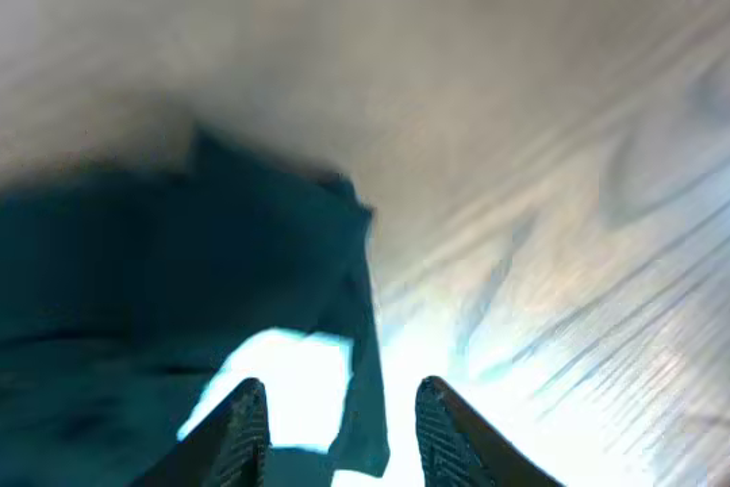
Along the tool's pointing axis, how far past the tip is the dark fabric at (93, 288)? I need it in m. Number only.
0.124
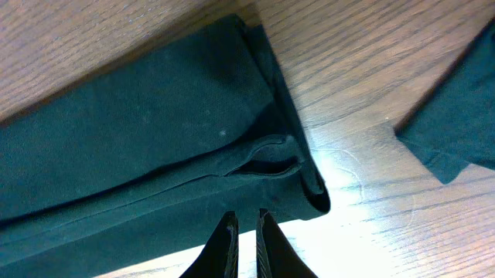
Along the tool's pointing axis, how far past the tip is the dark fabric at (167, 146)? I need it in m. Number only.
0.082
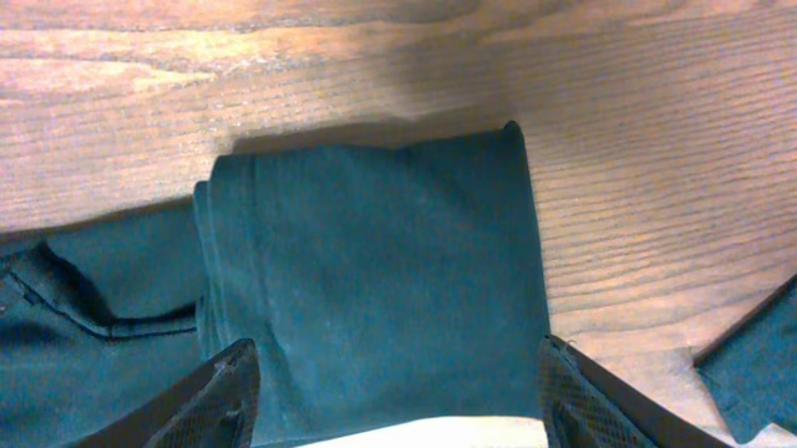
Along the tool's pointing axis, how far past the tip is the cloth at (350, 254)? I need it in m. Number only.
0.098
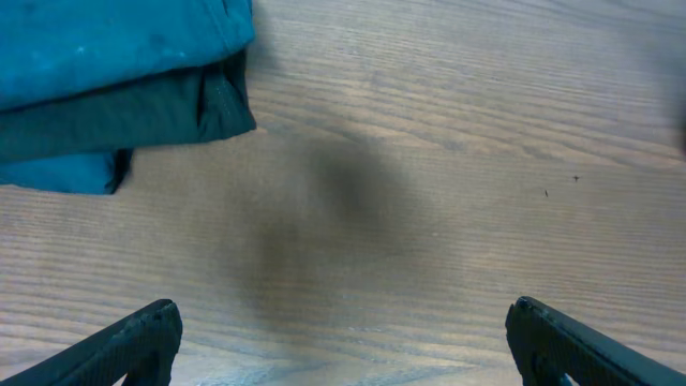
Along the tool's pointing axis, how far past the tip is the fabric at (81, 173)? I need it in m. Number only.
0.152
